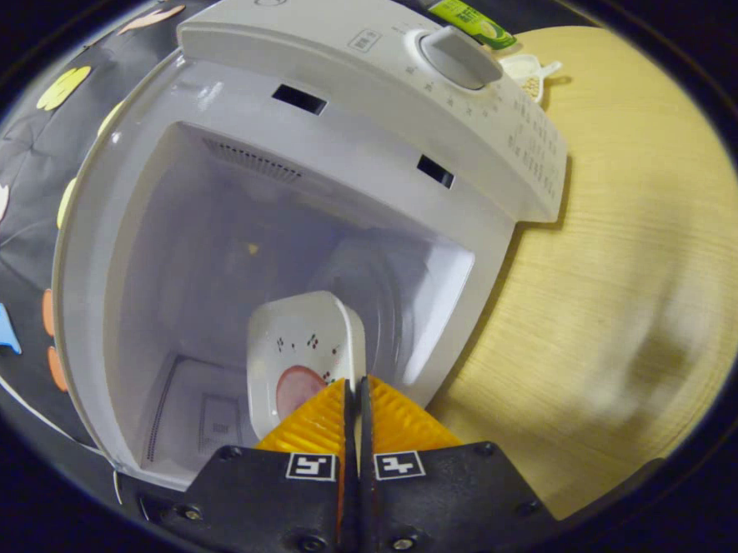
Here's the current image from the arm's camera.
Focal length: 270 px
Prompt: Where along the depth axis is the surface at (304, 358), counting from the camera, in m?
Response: About 0.169 metres from the camera.

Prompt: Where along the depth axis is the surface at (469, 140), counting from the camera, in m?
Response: About 0.102 metres from the camera.

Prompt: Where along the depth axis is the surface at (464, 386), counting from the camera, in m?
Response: About 0.179 metres from the camera.

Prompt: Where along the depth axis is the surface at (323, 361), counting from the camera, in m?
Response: About 0.158 metres from the camera.

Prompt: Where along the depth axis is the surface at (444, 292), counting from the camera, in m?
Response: About 0.174 metres from the camera.

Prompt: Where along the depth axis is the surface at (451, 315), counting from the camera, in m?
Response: About 0.163 metres from the camera.

